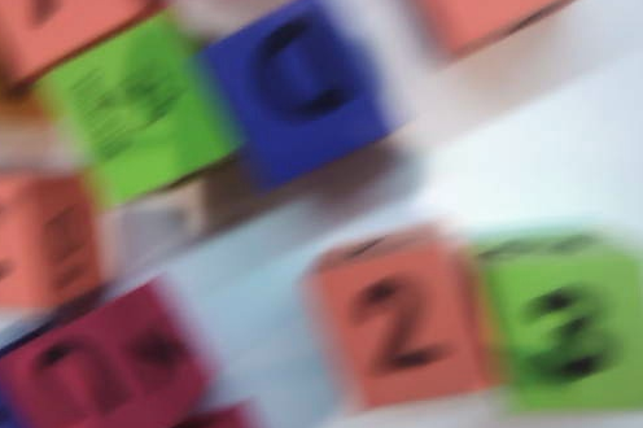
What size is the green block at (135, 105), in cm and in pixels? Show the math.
Physical size ≈ 5.0 cm
Endpoints: (103, 43), (175, 181)
Apparent size = √((175 - 103)² + (181 - 43)²) = 156 px
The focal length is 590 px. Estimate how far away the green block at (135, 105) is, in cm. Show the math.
Distance from the camera = focal length · physical size / apparent size = 590 · 5.0 / 156 = 18.9 cm
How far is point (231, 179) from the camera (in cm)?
24.3
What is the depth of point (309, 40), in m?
0.180
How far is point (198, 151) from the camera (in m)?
0.192
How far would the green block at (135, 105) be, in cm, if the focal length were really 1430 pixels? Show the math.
Distance from the camera = focal length · physical size / apparent size = 1430 · 5.0 / 156 = 45.8 cm
